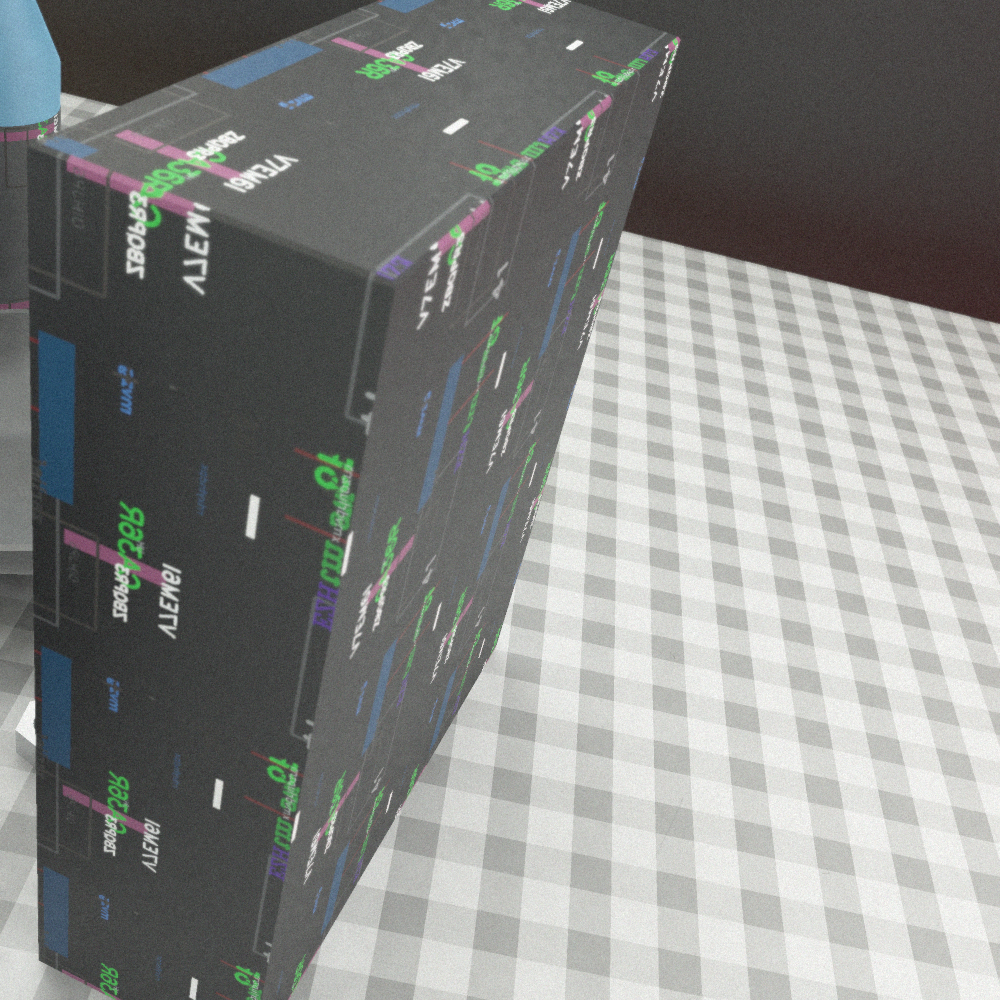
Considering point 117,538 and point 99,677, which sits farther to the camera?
point 99,677

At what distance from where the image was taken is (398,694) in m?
0.29

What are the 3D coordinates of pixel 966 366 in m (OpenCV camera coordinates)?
(0.272, -0.078, 0.705)

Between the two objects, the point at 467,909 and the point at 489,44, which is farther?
the point at 467,909

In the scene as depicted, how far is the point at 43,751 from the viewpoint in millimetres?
257

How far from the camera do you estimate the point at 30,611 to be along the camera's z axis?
0.40 meters

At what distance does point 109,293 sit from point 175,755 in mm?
99

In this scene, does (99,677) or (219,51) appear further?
(219,51)

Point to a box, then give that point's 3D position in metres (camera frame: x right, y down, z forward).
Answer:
(297, 453), at (-0.032, -0.007, 0.189)

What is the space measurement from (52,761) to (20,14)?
0.30m

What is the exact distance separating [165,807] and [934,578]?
1.244 feet

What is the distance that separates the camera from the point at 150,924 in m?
0.28

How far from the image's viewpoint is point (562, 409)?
1.179 feet

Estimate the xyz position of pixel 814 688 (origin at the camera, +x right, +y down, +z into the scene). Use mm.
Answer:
(118, 70, 452)

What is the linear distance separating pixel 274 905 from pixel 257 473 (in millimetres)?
109

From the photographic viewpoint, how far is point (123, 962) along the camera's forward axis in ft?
0.95

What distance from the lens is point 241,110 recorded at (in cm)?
20.4

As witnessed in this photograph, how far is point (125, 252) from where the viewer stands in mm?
181
